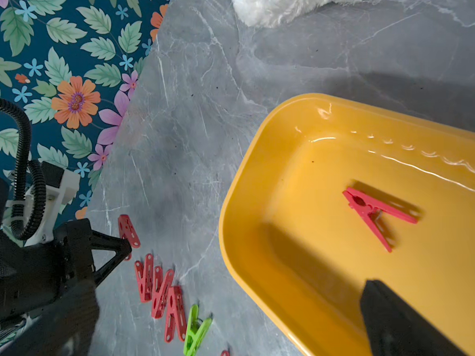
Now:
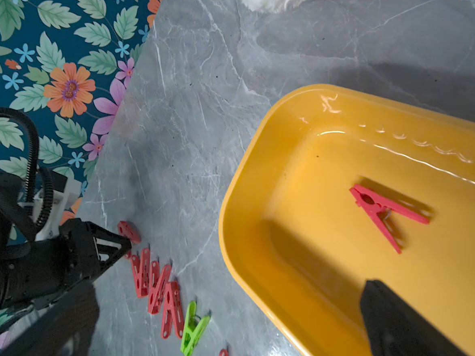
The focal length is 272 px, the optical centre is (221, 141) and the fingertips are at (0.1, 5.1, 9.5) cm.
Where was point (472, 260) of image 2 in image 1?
[458, 256]
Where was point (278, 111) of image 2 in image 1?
[274, 119]
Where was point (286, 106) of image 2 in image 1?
[281, 113]
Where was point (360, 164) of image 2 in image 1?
[352, 168]
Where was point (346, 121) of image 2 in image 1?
[338, 128]
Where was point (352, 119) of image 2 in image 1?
[344, 125]
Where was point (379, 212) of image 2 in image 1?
[371, 213]
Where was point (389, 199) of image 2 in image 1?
[379, 200]
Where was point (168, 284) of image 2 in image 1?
[171, 289]
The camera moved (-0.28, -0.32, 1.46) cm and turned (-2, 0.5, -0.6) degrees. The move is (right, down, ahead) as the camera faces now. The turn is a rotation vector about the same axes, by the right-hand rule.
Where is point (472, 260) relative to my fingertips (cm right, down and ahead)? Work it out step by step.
Same point in image 1: (458, 256)
Lens distortion: small
Corrected for the turn = (458, 256) rotated by (2, -0.5, 0.6) degrees = (449, 247)
Shift in x = 449 - 472 = -23 px
Pixels from centre = 449 - 221 = 228 px
Depth = (focal length × move right - pixels from centre × move ahead) / shift = (272 × (-0.28) - 228 × 1.46) / (-23) = (-76.16 - 332.88) / (-23) = -409.04 / (-23) = 17.8 cm
Right of the camera ≈ 16.4 cm
Down from the camera ≈ 7.3 cm
From the fingertips = (right, down, depth) - fingertips = (16.4, 7.3, 17.8) - (0.1, 5.1, 9.5) = (16.3, 2.2, 8.3) cm
Between the fingers? no
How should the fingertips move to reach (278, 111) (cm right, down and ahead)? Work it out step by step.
Same point in image 1: (274, 119)
Lens distortion: small
Corrected for the turn = (274, 119) rotated by (2, -0.5, 0.6) degrees = (272, 110)
Shift in x = 272 - 278 = -6 px, too small to triangulate
Depth ≈ 23.9 cm
Right of the camera ≈ 5.0 cm
Down from the camera ≈ -2.4 cm
From the fingertips = (right, down, depth) - fingertips = (5.0, -2.4, 23.9) - (0.1, 5.1, 9.5) = (4.9, -7.5, 14.4) cm
Between the fingers? no
